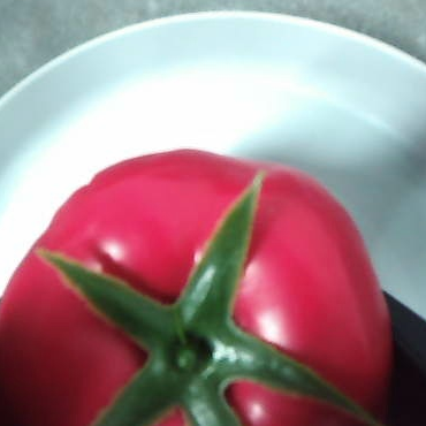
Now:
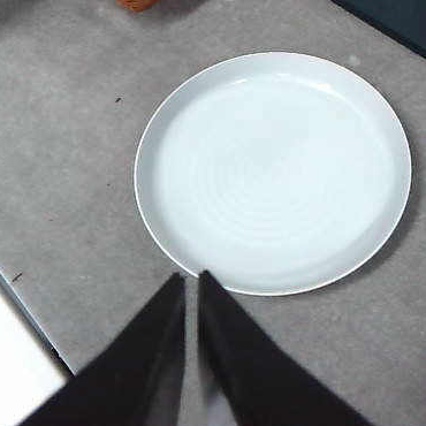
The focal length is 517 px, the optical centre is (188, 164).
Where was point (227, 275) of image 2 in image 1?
out of view
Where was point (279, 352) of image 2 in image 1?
on the gripper
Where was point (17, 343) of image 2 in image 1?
out of view
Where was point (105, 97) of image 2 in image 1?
out of view
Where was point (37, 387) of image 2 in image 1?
out of view
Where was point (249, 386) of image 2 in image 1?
on the gripper
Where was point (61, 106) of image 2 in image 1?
out of view
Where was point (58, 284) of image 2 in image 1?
out of view
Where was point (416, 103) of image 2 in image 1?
out of view
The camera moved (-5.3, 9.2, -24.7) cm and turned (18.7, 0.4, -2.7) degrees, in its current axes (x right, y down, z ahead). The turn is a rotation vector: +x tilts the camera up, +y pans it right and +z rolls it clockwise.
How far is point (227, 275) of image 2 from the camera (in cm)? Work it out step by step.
In image 1: out of view, so can't triangulate
Estimated depth ~ 33.3 cm
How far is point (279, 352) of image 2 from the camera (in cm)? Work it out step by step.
In image 1: it moves with the camera, so can't triangulate
Estimated depth ~ 8.4 cm
